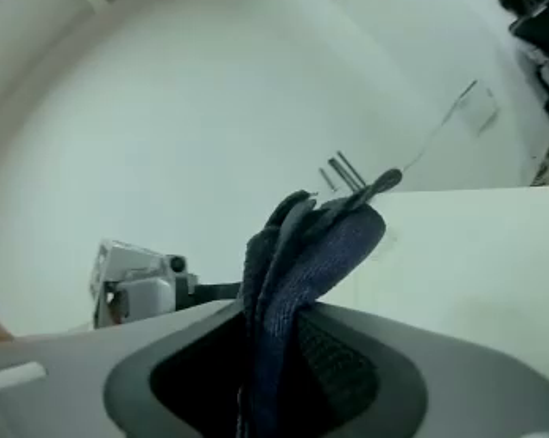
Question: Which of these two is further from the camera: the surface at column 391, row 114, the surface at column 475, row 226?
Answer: My answer is the surface at column 391, row 114.

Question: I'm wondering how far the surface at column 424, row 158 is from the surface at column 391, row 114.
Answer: The distance is about 11.2 in.

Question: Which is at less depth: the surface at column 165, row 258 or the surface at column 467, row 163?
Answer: The surface at column 165, row 258, by the look of it.

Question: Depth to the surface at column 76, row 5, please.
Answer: Roughly 36.4 in.

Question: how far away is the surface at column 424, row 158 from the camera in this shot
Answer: It's 37.4 in away.

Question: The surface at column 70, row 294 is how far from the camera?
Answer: Roughly 44.4 in.

